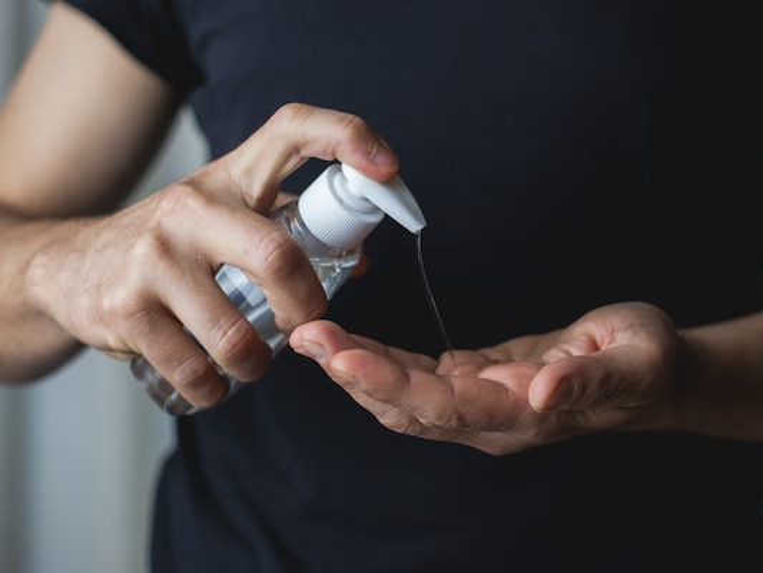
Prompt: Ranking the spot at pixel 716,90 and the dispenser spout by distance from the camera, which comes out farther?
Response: The spot at pixel 716,90.

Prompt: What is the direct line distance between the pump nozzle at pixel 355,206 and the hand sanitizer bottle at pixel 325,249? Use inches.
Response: 1.4 in.

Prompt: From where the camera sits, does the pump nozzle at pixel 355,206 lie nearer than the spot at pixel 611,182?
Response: Yes.

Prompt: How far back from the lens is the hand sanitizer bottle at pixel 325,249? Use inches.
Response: 27.8 in.

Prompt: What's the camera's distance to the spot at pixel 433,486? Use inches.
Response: 33.4 in.

